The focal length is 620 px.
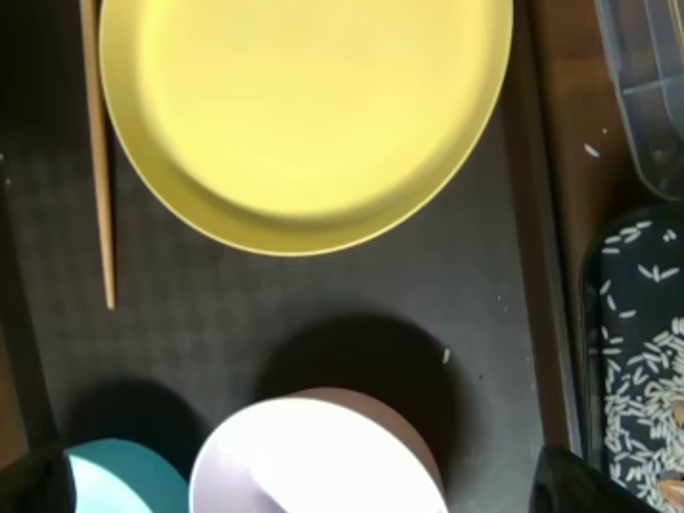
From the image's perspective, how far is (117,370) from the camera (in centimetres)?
33.5

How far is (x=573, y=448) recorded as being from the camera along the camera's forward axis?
0.27 m

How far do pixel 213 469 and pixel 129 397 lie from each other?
8.3cm

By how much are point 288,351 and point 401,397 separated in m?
0.06

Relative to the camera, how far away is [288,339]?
302 mm

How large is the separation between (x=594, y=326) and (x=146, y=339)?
0.716 feet

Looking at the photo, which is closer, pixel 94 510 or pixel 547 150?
pixel 547 150

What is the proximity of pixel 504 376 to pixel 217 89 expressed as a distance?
18.5cm

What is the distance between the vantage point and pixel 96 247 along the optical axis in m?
0.33

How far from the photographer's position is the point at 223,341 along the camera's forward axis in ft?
1.02

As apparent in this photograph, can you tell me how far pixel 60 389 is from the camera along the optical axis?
34.9 cm

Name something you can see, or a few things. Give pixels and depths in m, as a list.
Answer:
- tray [301,322]: 0.299 m

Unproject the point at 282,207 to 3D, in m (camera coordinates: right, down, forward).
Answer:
(-0.028, -0.023, 0.292)

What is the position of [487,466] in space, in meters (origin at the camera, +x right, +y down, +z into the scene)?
(0.065, 0.094, 0.282)

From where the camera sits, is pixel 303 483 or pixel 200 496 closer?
pixel 200 496

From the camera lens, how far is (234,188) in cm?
29.7

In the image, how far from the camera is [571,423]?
269mm

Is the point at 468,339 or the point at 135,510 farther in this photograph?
the point at 135,510
